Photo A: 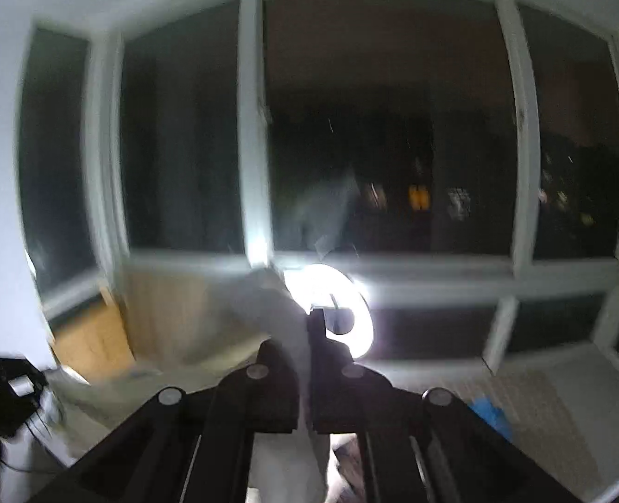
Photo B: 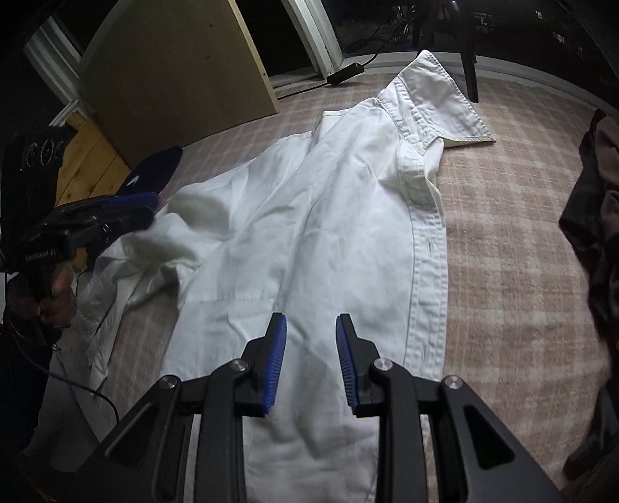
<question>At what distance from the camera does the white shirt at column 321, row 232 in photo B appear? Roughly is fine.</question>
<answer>Roughly 0.16 m from the viewpoint.</answer>
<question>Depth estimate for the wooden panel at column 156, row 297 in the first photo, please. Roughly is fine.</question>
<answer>I'd estimate 1.00 m.</answer>
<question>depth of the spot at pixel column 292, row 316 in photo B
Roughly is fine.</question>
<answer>Estimated at 0.14 m.</answer>
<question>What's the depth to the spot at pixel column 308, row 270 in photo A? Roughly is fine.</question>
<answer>The spot at pixel column 308, row 270 in photo A sits about 0.86 m away.</answer>
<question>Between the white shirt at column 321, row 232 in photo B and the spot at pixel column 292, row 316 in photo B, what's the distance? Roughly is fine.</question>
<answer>Straight line: 0.06 m.</answer>
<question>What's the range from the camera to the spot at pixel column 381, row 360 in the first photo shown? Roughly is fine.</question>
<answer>1.04 m, roughly.</answer>
